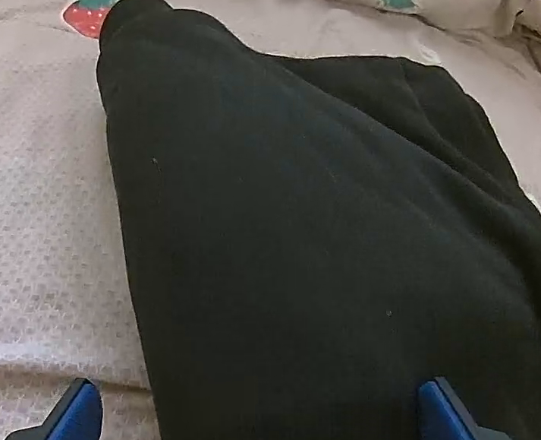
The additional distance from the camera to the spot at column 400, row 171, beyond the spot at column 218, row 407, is 6 cm.
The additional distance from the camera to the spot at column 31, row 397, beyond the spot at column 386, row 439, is 3 cm.
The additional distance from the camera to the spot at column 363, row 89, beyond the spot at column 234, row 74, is 3 cm.
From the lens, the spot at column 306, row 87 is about 18 cm away.
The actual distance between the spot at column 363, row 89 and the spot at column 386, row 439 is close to 15 cm.
